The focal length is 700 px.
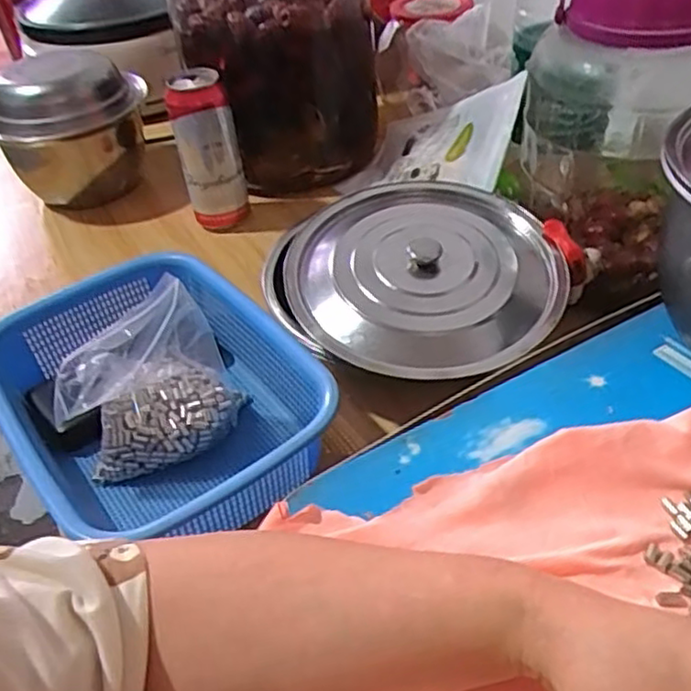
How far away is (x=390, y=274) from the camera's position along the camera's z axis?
56.2cm

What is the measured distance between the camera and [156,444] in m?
0.52

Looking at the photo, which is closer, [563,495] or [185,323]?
[563,495]

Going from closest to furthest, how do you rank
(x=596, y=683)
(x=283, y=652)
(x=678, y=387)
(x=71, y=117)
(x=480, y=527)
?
(x=596, y=683) < (x=283, y=652) < (x=480, y=527) < (x=678, y=387) < (x=71, y=117)

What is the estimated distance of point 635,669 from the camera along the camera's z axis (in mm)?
260

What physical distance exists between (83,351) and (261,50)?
1.311 ft

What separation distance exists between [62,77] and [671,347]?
67.9 centimetres

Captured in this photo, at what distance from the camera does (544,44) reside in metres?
0.56

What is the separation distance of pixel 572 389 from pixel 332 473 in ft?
0.56

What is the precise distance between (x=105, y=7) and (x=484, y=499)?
0.91 metres

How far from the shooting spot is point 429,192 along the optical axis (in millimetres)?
633

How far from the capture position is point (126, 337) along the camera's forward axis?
0.50 m

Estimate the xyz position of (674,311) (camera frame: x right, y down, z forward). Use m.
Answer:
(0.231, -0.024, 0.489)

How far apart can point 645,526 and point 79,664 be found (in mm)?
290

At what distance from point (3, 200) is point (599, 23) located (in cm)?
72.4

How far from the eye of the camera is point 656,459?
402 mm

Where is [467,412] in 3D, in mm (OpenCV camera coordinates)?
(82, 45, 464)

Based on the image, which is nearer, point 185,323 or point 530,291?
point 185,323

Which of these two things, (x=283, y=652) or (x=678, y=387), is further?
(x=678, y=387)

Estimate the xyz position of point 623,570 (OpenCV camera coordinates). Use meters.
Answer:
(0.143, 0.116, 0.359)

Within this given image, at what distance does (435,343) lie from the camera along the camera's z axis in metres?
0.52

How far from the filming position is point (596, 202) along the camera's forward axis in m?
0.69

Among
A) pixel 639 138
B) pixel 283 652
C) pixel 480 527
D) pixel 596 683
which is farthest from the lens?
pixel 639 138
